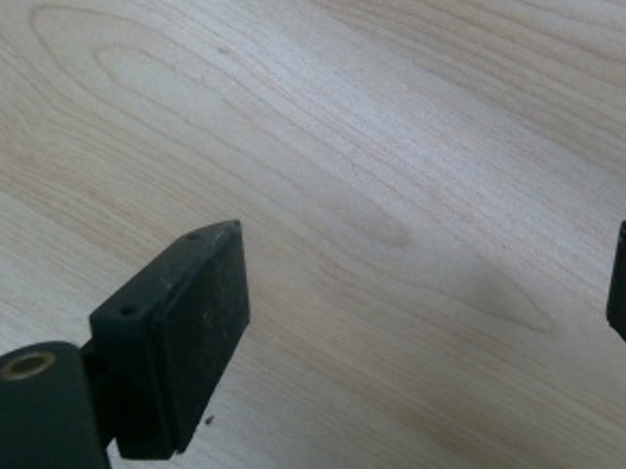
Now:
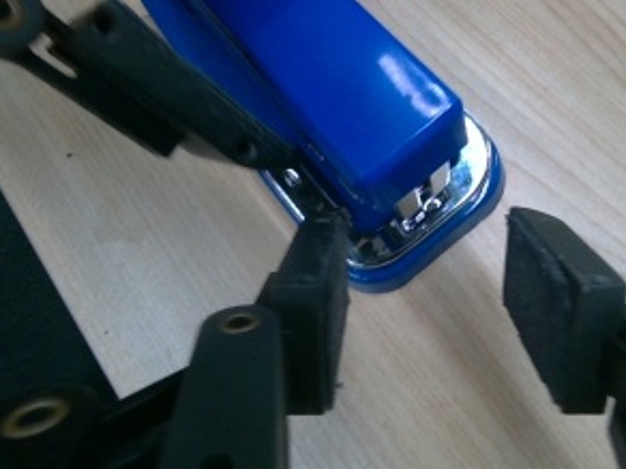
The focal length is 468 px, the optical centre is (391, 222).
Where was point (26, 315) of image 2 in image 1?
out of view
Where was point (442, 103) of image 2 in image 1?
out of view
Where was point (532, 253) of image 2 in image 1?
on the gripper
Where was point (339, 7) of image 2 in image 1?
moved
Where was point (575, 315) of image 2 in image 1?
on the gripper
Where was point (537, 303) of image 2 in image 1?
on the gripper
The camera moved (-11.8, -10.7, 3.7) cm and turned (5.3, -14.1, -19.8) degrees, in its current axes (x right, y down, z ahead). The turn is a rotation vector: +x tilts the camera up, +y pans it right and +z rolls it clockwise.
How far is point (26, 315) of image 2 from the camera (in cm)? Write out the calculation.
In image 1: out of view, so can't triangulate
Depth: about 19.6 cm
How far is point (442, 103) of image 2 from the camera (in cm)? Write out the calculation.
In image 1: out of view, so can't triangulate
Depth: about 8.0 cm
